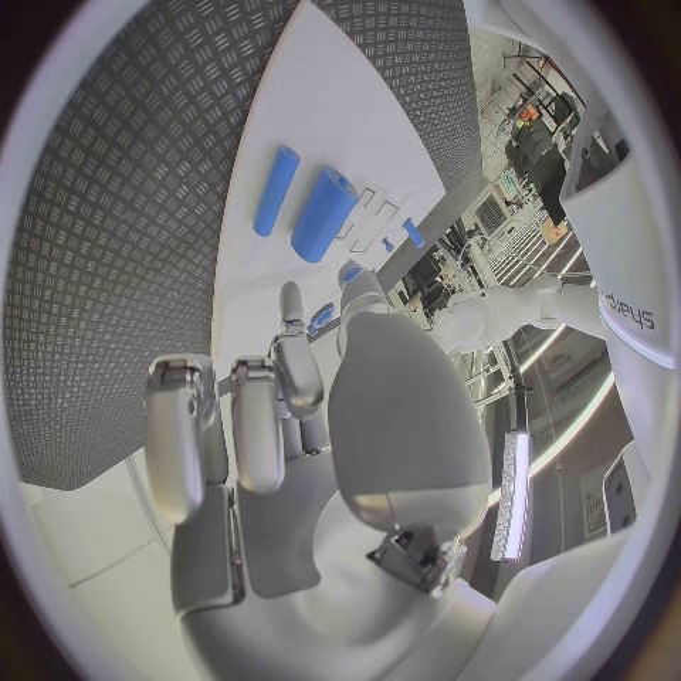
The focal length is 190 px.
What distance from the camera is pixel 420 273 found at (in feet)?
6.414

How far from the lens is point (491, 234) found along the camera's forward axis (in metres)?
1.893

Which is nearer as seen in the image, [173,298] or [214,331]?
[173,298]

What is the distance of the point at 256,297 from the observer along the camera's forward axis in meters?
0.209

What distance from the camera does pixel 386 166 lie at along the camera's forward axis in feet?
0.516

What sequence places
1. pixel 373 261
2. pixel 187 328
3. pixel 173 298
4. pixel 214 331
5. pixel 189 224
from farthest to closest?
pixel 373 261, pixel 214 331, pixel 187 328, pixel 173 298, pixel 189 224

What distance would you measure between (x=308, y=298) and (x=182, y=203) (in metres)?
0.237

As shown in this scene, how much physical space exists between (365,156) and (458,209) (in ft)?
1.726

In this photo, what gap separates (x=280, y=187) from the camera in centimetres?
9.8

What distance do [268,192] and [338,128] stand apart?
0.197 ft

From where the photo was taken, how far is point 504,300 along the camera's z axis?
1.076 feet

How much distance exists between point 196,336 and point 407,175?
29.2 cm

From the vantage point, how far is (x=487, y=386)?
2.314 m

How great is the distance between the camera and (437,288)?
1.915 meters

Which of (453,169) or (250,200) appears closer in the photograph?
(250,200)

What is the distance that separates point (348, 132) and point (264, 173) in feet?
0.209

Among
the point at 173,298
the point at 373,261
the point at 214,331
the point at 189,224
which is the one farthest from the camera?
the point at 373,261

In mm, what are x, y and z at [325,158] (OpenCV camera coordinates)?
(-7, -106, 115)

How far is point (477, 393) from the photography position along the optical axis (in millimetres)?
2321

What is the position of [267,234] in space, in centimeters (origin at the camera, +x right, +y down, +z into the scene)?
(-4.8, -6.0, 12.4)

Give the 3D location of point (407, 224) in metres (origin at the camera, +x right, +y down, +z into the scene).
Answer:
(0.121, -0.153, 0.282)

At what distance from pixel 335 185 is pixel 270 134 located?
5.2 cm

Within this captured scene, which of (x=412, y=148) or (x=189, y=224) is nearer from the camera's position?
(x=189, y=224)
